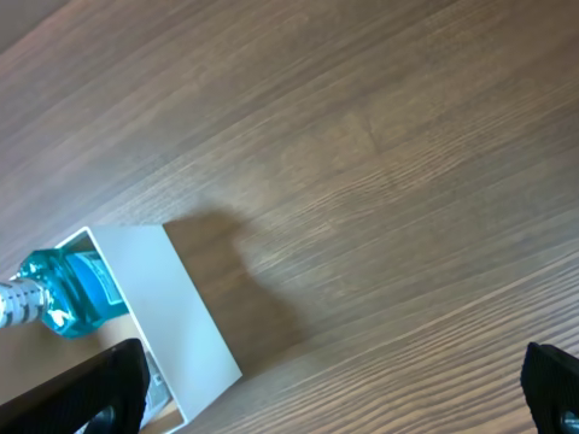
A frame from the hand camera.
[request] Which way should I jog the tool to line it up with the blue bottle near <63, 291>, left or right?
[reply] left
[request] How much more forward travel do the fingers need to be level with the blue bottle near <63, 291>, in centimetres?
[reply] 17.8cm
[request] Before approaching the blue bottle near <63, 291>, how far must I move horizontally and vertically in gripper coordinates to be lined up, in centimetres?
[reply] left: 22.2cm, down: 10.9cm
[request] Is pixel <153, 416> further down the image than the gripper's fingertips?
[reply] yes
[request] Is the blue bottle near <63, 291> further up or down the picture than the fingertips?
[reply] up
